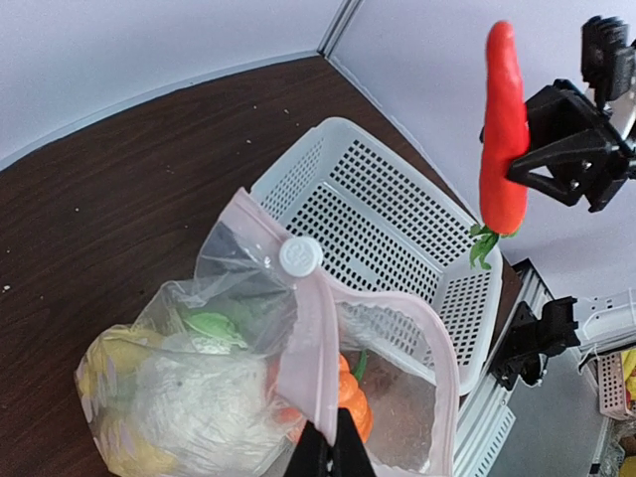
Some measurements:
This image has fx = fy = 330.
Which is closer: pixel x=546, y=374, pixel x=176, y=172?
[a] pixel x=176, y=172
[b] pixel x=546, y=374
a
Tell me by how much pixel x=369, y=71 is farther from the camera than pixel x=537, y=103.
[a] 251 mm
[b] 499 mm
b
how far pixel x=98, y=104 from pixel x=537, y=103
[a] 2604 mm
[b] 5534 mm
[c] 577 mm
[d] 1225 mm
c
